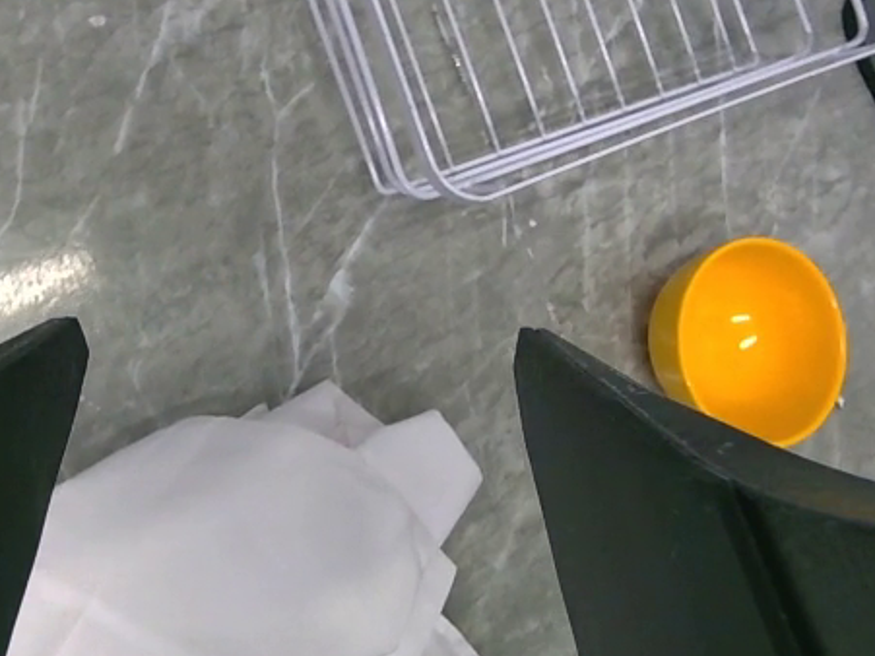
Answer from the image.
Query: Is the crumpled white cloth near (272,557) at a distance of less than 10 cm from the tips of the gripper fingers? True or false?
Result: false
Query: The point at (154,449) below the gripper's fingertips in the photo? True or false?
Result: true
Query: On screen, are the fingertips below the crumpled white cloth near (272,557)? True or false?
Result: false
